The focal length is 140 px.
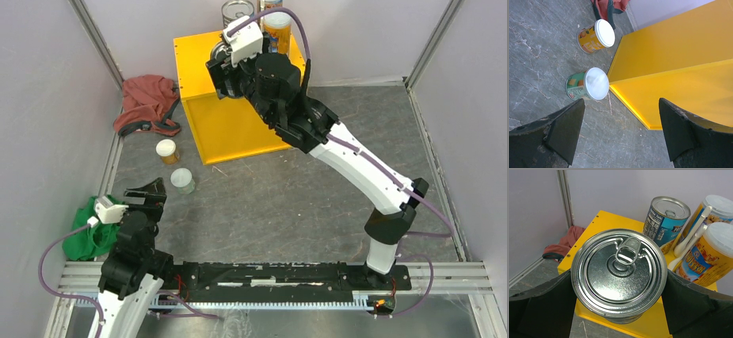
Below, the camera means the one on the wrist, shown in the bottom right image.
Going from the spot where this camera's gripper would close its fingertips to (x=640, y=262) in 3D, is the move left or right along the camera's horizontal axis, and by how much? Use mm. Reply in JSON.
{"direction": "right", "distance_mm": 20}

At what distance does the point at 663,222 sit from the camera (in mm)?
272

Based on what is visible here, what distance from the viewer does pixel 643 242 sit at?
13.1cm

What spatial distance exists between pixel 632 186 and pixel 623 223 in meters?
0.195

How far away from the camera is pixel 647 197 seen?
1.664 ft

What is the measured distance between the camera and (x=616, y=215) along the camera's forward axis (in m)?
0.431

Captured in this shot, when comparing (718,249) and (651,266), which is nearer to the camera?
(651,266)

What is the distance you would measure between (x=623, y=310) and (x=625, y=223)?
1.105ft

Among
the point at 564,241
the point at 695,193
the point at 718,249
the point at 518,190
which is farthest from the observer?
the point at 564,241

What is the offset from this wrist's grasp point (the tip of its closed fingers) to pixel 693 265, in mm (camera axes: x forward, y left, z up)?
(70, -119, -1)

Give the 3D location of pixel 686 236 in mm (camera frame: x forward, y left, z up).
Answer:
(306, -148, 40)

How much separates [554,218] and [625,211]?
1.306 ft

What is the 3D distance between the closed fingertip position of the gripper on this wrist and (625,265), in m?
0.031

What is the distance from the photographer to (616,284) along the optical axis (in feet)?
0.374

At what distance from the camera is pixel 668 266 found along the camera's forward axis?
0.291m

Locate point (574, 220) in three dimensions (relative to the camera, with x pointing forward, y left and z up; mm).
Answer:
(832, 285, 205)

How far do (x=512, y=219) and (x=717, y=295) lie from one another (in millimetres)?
700

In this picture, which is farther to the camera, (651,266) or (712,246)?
(712,246)

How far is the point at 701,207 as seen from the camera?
0.864 feet

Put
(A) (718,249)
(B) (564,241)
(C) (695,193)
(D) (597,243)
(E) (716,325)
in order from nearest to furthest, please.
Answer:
(E) (716,325)
(D) (597,243)
(A) (718,249)
(C) (695,193)
(B) (564,241)

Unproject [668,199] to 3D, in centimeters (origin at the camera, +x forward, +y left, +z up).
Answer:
(31.0, -10.9, 12.6)

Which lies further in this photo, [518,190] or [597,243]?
[518,190]

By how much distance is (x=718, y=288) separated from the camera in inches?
23.76

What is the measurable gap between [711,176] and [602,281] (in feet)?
1.468

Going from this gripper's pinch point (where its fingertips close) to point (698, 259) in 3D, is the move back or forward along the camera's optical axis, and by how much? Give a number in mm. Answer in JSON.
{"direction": "forward", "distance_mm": 60}

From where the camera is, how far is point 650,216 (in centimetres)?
29.1

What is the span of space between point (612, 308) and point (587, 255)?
0.051 metres
